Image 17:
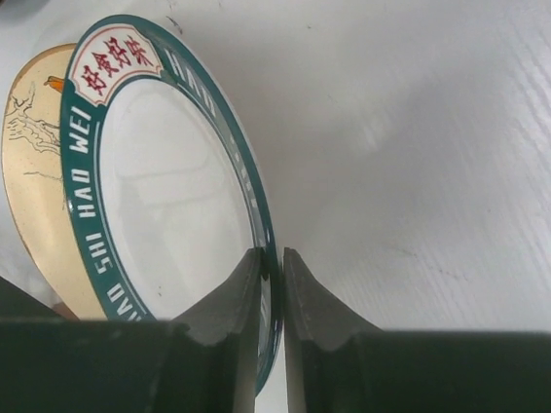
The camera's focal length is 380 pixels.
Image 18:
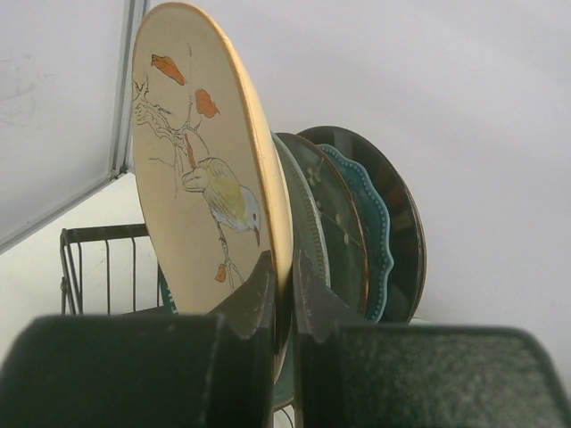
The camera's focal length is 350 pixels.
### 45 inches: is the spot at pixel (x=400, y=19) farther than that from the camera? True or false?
False.

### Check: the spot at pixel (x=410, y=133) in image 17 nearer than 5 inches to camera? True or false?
False.

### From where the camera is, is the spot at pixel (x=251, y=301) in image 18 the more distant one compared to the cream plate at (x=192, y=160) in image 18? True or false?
False.

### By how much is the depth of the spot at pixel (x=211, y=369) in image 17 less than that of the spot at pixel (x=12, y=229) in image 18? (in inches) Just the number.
21.9

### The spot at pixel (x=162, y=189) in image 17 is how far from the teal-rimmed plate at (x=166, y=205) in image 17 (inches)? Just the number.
0.4

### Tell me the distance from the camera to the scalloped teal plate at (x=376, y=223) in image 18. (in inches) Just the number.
10.6

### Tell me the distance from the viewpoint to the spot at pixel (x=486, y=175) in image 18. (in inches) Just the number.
24.1

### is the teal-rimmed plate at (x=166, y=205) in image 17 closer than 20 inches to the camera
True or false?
True.

